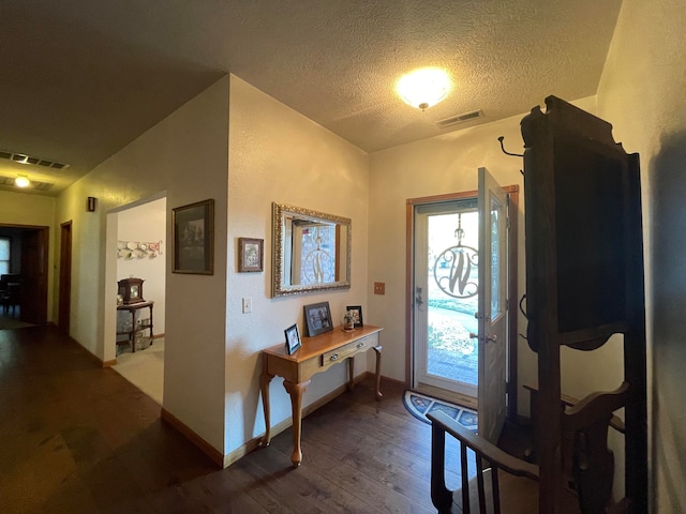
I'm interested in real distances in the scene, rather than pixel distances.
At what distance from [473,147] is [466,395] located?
2366mm

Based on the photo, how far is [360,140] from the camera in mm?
3031

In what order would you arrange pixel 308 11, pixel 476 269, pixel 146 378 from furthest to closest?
pixel 146 378 → pixel 476 269 → pixel 308 11

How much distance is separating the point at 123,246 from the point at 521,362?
573 cm

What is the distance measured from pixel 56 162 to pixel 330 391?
14.9 feet

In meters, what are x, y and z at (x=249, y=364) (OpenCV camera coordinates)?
(-0.67, 0.77, 2.05)

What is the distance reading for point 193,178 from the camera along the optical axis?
2.20 meters

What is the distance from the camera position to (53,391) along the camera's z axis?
116 inches

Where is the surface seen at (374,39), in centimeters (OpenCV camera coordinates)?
(18, -124, 163)

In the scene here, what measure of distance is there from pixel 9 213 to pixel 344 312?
6.60 m

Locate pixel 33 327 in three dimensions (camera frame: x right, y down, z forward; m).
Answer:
(-5.99, 1.36, 5.54)

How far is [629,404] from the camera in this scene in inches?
35.4

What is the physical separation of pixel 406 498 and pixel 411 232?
218 centimetres

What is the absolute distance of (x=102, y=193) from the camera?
371 centimetres

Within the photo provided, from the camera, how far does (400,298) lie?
3.09 m

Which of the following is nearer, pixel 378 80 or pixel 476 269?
pixel 378 80

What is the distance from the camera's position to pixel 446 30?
156cm

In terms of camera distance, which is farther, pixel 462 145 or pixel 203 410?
pixel 462 145

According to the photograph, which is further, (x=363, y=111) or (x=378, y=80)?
(x=363, y=111)

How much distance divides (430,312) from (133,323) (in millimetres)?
4209

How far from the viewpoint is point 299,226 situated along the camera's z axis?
2.49 metres

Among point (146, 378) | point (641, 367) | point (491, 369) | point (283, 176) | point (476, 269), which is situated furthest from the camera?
point (146, 378)

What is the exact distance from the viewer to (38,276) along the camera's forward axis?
5773mm
